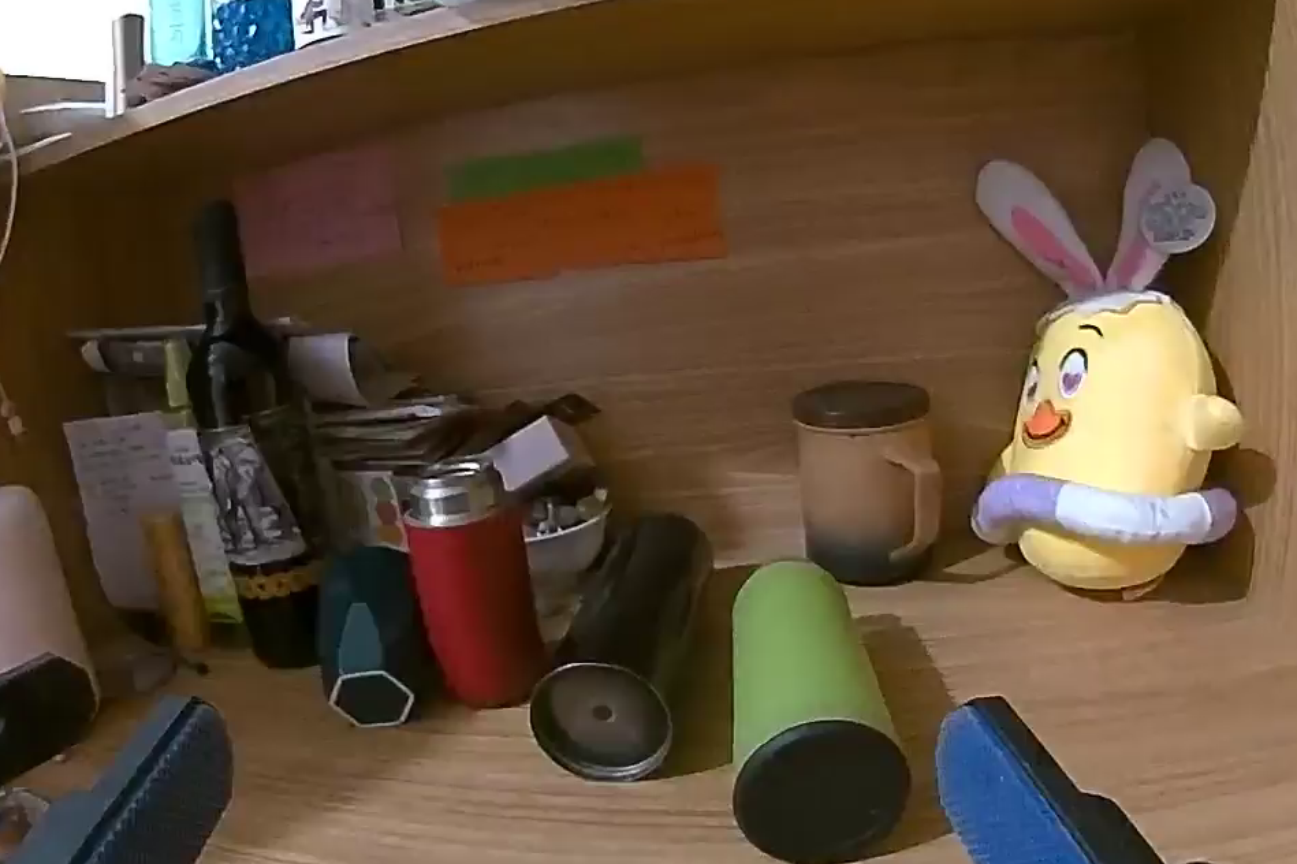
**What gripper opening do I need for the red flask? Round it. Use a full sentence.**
Side to side, the width of the red flask is about 6 cm.

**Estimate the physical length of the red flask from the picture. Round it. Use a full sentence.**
At its longest, the red flask measures roughly 13 cm.

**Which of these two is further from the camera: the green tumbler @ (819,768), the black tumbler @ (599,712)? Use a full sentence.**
Between the green tumbler @ (819,768) and the black tumbler @ (599,712), the more distant from the lens is the black tumbler.

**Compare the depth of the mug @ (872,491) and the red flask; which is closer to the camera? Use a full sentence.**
Of the two, the mug @ (872,491) and the red flask, the one nearest the camera is the red flask.

